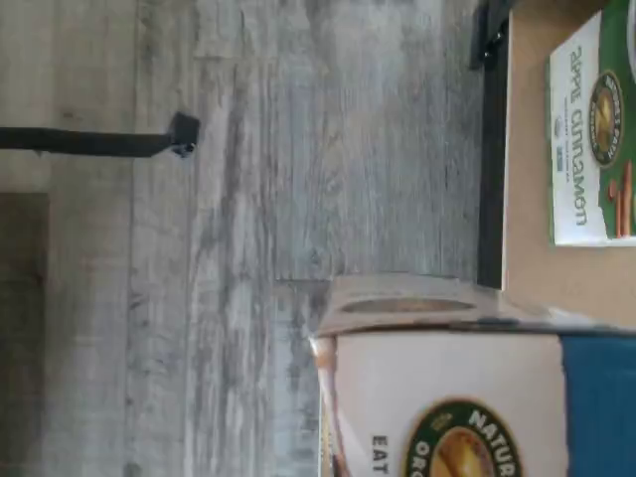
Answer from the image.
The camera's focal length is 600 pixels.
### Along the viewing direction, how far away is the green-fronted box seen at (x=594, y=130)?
32.7 cm

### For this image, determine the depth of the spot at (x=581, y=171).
34.5 cm

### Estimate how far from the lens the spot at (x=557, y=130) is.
37.7 cm

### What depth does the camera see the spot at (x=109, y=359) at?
48.0 cm

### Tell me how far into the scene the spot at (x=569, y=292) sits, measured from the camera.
39.5 cm

